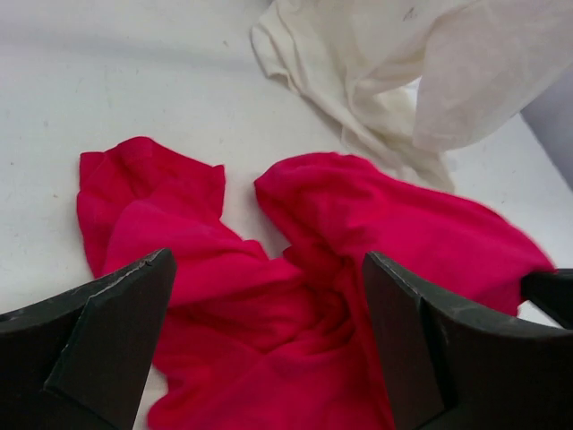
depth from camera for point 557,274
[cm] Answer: 21.2 cm.
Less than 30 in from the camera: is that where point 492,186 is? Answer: Yes.
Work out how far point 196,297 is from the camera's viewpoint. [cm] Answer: 25.0 cm.
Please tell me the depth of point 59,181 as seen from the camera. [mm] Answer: 306 mm.
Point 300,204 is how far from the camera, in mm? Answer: 315 mm.
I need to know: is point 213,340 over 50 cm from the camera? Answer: No.
